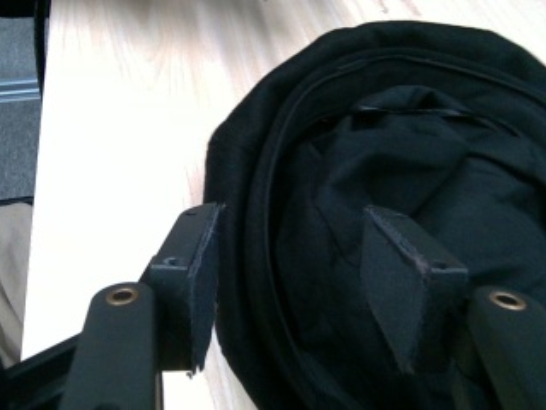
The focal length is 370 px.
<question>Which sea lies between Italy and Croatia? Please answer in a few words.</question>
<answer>The Adriatic Sea</answer>
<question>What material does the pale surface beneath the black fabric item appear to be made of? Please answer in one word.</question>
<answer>Wood</answer>
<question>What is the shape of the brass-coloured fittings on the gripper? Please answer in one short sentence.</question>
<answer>The brass-coloured fittings are round.</answer>
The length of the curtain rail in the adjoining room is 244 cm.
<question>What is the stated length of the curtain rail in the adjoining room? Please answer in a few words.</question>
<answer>244 cm</answer>
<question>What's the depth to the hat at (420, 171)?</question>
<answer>0.184 metres.</answer>
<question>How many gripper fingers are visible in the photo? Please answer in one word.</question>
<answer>Two</answer>
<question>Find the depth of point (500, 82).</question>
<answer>0.212 metres.</answer>
